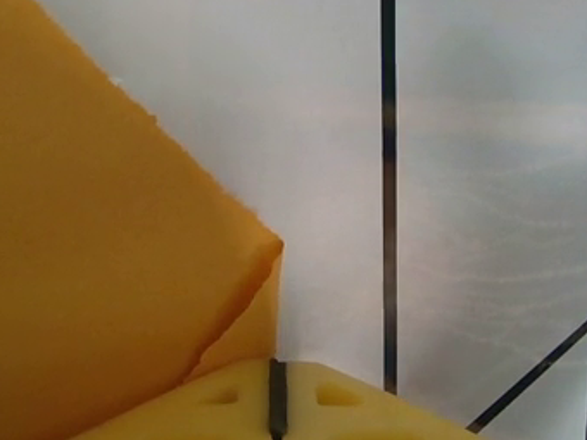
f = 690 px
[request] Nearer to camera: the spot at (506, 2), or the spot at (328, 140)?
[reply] the spot at (328, 140)
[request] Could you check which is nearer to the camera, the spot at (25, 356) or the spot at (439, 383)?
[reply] the spot at (25, 356)
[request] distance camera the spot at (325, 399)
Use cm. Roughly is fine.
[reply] 8 centimetres
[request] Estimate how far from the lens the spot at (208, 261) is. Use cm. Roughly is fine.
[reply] 9 centimetres
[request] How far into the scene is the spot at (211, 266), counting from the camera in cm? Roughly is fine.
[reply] 9 centimetres
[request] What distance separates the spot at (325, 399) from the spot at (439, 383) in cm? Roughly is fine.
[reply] 6 centimetres
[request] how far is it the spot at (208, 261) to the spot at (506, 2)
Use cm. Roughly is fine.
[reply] 9 centimetres
